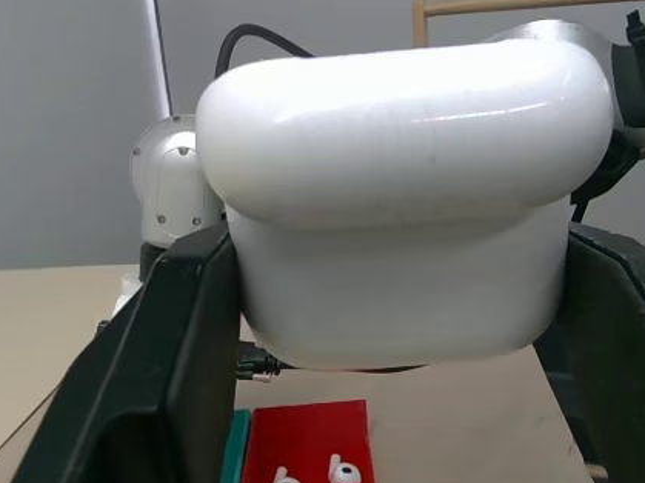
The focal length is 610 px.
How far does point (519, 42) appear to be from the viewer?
7.5 centimetres

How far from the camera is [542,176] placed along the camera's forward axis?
7.2cm

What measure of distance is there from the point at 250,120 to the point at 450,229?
31mm

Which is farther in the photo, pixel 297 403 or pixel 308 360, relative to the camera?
pixel 297 403

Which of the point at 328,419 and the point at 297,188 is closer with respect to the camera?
the point at 297,188

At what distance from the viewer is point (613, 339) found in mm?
75

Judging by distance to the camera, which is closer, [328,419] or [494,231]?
[494,231]

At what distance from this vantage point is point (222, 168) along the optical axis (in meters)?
0.074

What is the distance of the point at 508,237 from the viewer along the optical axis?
8.2cm

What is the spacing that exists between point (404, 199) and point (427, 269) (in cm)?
1.6

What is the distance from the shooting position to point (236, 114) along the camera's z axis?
73mm

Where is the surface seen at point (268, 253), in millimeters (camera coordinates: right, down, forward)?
(-7, 2, 86)

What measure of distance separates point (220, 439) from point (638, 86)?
25.8 cm

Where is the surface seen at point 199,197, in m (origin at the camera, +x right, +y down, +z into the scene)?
(-0.062, -0.023, 0.310)

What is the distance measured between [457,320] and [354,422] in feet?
0.984

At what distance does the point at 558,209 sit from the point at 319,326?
0.038 m

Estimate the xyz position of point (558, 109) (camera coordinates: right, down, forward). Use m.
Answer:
(0.028, -0.015, 0.069)

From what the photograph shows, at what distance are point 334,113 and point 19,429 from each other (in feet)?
1.382

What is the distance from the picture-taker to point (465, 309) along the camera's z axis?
0.088 m

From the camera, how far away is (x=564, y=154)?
7.1 cm

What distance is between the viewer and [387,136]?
7.0cm
